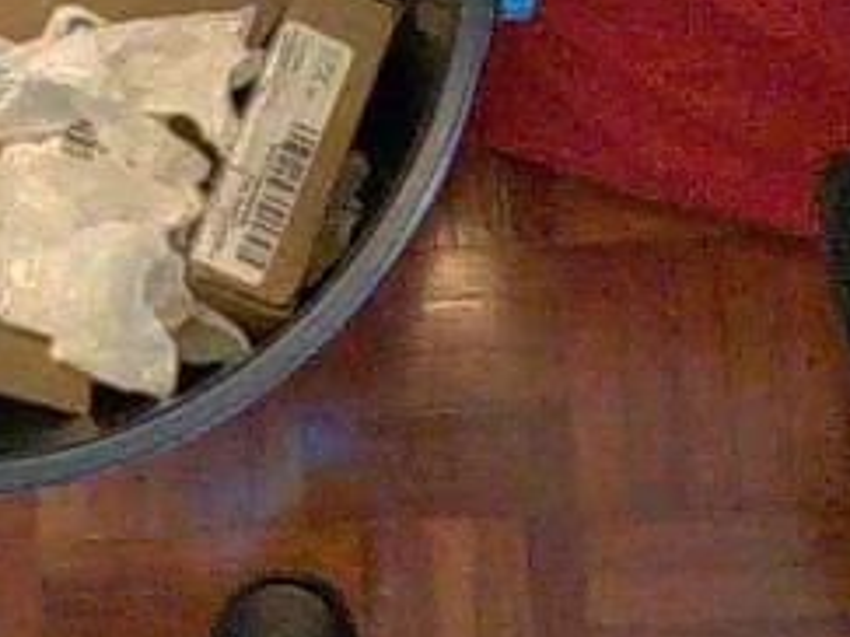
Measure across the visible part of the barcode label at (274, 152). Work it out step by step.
Real size ≈ 9.7 cm
Edge pixels: (226, 275), (321, 37)
Apparent size = √((321 - 226)² + (275 - 37)²) = 256 px
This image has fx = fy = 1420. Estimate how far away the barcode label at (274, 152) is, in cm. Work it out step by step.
Distance from the camera = focal length × real size / apparent size = 1420 × 9.7 / 256 = 53.8 cm
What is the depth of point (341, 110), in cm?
54.0
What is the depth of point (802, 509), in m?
0.701
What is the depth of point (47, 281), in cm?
51.4
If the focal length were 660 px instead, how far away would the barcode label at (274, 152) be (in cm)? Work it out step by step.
Distance from the camera = focal length × real size / apparent size = 660 × 9.7 / 256 = 25.0 cm
